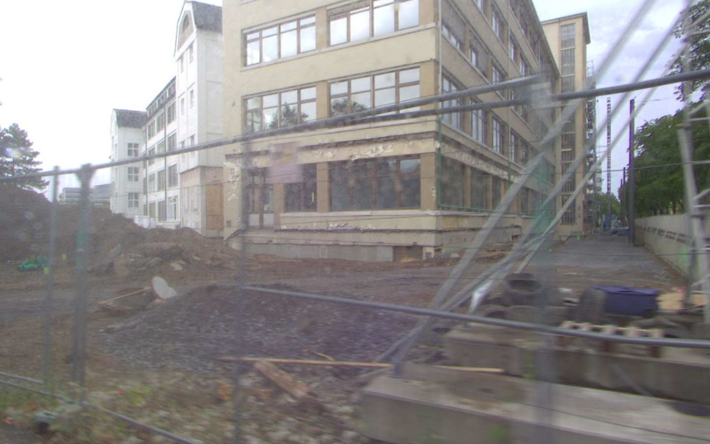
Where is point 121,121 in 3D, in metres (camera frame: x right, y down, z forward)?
(-38.55, -16.02, 76.28)

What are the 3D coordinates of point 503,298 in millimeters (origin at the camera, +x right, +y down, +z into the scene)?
(2117, 1059, 7169)

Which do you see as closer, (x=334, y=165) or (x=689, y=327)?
(x=689, y=327)

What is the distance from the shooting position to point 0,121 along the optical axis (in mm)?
72610

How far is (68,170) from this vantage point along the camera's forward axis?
3.86 m

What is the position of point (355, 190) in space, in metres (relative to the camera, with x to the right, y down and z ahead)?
(-0.01, -1.82, 29.18)

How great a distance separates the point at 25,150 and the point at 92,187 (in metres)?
81.8

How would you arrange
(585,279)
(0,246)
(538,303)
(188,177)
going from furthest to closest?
(188,177), (0,246), (585,279), (538,303)

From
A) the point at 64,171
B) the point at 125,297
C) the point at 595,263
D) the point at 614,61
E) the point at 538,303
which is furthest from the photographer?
the point at 595,263

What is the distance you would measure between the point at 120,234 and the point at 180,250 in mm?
5450

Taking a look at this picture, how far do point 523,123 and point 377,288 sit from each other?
37.8m

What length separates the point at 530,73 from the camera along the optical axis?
1.96 meters

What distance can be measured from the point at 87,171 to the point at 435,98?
289 cm

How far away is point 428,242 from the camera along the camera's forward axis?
23187 mm

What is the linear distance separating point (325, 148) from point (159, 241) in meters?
11.0

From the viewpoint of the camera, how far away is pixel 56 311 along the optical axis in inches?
326

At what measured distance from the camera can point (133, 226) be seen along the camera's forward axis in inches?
746

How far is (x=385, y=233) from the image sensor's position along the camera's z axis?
2426cm

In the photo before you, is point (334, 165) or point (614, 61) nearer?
point (614, 61)

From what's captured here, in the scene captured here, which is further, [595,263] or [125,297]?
[595,263]

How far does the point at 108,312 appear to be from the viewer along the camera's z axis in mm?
7587

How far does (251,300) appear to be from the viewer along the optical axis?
701cm

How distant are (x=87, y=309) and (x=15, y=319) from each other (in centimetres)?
102
